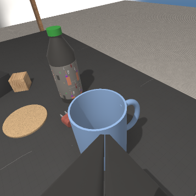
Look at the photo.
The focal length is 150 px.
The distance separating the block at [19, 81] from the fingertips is 41.0 cm.
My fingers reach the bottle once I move 9.2 cm left, 5.4 cm up and 22.3 cm forward.
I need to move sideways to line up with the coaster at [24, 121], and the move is 19.0 cm left.
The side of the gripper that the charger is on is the left.
